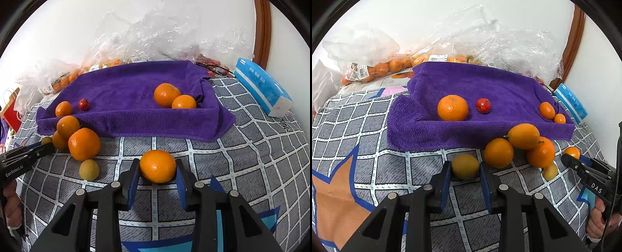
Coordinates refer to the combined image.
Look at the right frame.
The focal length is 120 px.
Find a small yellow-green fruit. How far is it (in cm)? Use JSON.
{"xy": [465, 166], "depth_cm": 10.8}
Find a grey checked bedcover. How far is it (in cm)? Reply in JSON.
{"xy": [370, 124], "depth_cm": 13.6}
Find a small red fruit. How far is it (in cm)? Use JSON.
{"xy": [483, 106], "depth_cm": 17.7}
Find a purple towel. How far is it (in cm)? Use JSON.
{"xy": [486, 89], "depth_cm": 24.7}
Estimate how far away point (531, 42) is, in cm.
22.1
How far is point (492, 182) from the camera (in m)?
0.083
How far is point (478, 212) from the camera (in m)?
0.097
